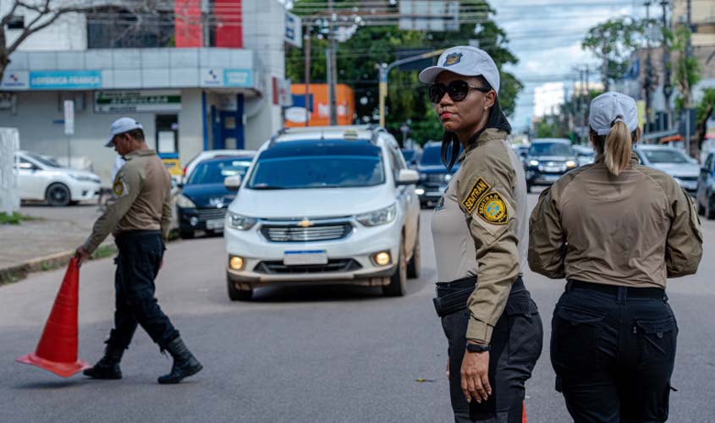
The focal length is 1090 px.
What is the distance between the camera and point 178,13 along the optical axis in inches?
1467

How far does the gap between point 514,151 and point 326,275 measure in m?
7.63

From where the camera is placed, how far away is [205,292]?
12.8 metres

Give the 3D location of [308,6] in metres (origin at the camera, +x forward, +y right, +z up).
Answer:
(70.38, -3.17, 13.27)

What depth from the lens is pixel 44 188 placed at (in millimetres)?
31234

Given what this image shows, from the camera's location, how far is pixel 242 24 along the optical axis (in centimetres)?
4769

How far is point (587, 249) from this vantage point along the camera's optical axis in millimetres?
3963

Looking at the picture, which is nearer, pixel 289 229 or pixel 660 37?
pixel 289 229

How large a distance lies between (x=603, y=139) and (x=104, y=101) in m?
41.3

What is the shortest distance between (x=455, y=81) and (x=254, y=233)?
784 centimetres

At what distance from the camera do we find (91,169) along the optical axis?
138ft

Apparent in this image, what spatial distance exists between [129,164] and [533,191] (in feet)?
107

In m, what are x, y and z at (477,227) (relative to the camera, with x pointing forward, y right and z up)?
(3.53, 0.39, -0.05)

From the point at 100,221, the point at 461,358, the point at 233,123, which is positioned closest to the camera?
the point at 461,358

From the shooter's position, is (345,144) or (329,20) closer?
(345,144)

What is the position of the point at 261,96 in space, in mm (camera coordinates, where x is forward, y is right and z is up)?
(48469, -4260, 5109)

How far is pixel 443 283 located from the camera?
3727mm

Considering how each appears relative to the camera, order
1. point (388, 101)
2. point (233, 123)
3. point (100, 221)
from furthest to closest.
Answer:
point (388, 101)
point (233, 123)
point (100, 221)

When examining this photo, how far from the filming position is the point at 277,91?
49219mm

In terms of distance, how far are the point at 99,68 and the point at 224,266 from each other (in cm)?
2864

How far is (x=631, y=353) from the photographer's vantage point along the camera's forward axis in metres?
3.84

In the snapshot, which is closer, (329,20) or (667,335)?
(667,335)

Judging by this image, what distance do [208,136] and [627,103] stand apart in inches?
1626
